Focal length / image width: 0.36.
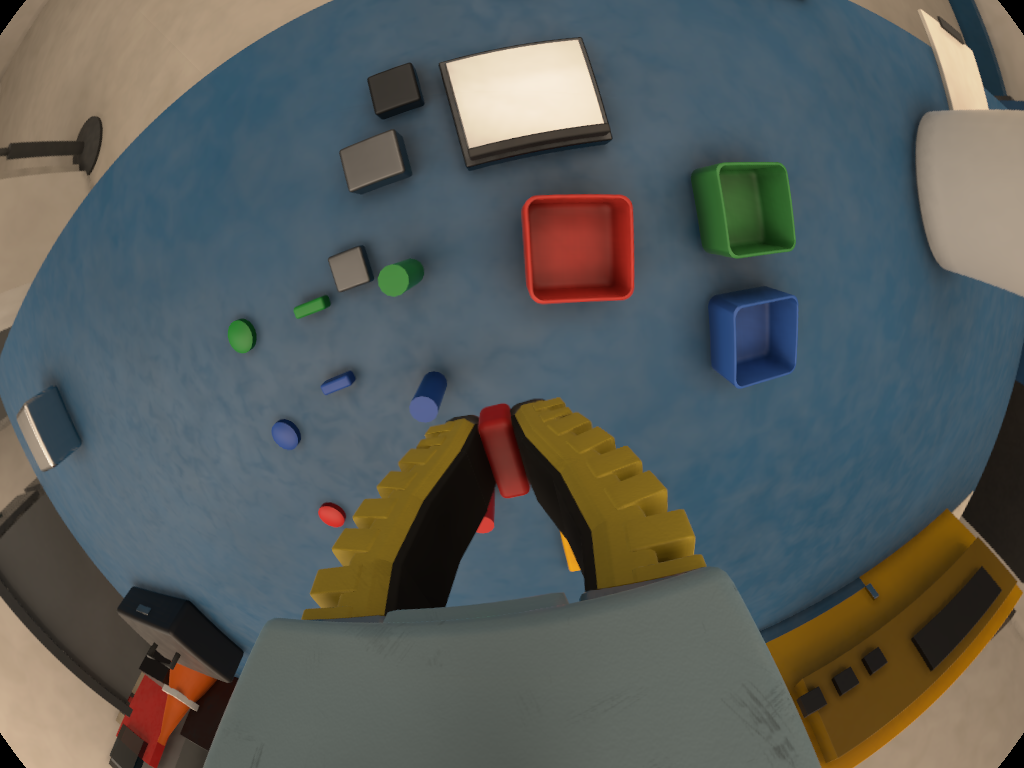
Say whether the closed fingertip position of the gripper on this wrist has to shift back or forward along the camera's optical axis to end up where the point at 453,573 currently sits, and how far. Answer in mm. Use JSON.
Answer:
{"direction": "back", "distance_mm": 40}

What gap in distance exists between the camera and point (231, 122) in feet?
0.76

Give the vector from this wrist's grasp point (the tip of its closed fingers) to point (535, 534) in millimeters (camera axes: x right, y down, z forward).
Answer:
(32, 160, 290)

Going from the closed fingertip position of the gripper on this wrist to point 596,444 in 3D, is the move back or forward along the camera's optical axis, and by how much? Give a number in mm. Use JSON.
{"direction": "back", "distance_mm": 42}

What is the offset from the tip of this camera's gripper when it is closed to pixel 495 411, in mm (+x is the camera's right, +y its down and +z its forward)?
(-3, -14, -6)

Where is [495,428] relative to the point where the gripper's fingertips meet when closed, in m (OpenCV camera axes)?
(-0.002, -0.008, -0.013)

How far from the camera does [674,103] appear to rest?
0.802 ft

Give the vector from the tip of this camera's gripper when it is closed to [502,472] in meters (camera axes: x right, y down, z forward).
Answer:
(0.000, 0.009, -0.006)

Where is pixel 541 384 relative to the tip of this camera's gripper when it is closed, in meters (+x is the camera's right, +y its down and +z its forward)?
(0.031, -0.023, 0.211)

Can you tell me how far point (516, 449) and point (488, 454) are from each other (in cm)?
1.0

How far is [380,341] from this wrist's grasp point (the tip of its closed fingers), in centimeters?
23.3

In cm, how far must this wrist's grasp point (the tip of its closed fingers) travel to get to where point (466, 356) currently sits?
20.8

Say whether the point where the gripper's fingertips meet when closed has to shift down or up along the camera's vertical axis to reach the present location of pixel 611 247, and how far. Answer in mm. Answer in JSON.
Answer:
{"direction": "up", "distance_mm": 140}

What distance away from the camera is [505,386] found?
350 mm

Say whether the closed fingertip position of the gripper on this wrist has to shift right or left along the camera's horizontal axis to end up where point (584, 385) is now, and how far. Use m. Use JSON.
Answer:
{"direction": "right", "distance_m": 0.072}

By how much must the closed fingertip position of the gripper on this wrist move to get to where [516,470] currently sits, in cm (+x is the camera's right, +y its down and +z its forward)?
(0.5, 0.8, -0.6)

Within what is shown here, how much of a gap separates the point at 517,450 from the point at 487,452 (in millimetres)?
11

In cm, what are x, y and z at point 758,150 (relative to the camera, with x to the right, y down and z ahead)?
(23.9, -22.7, 25.7)

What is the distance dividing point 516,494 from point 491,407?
1.36 inches

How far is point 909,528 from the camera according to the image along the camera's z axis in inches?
21.43
